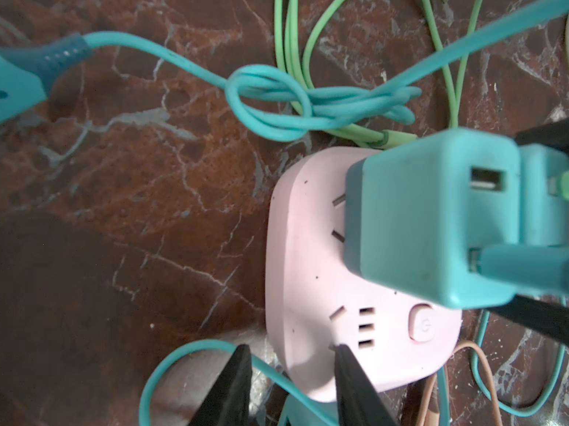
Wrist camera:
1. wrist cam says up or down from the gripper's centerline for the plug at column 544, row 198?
It's up.
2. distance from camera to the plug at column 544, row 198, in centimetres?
Somewhere near 6.6 cm.
